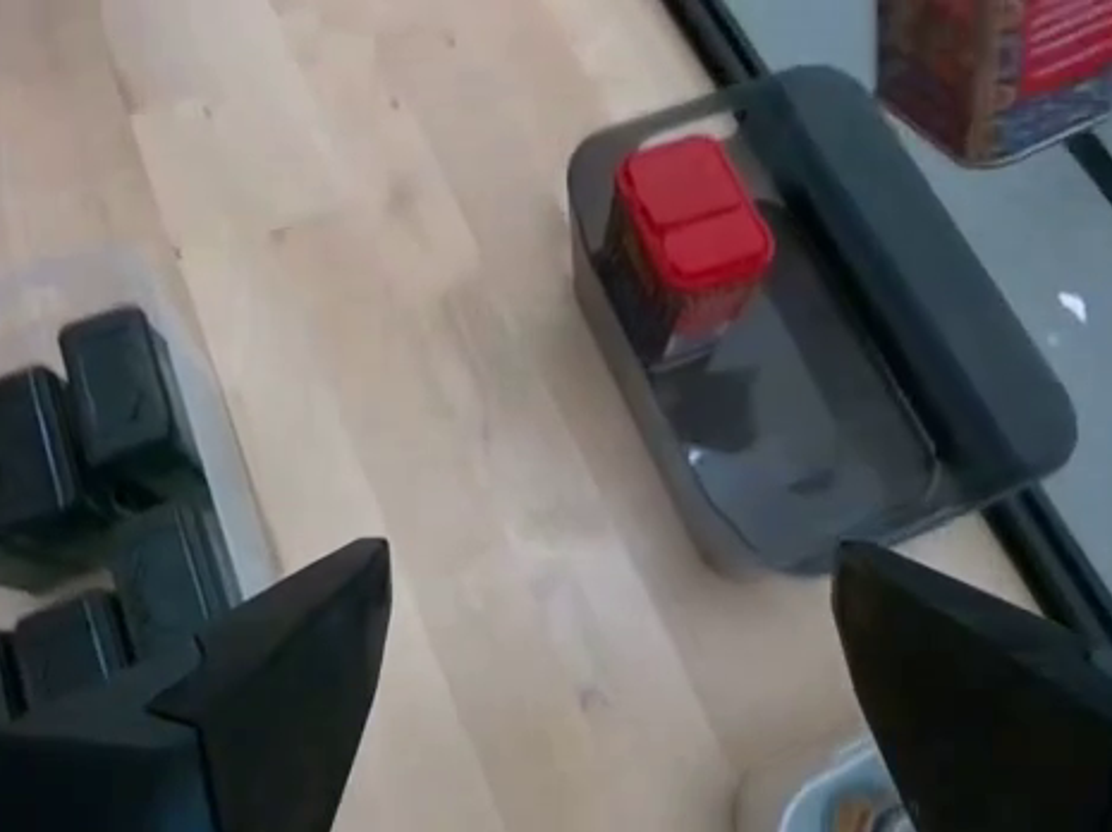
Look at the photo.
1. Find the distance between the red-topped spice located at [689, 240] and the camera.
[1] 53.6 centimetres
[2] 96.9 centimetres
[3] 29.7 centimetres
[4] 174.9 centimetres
3
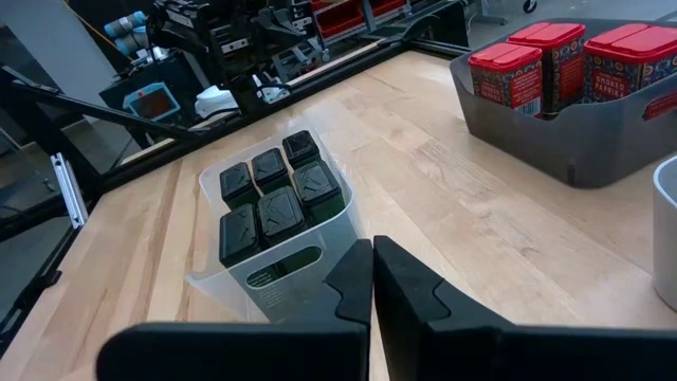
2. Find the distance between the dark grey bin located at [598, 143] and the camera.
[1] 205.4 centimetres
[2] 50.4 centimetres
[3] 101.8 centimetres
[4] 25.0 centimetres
4
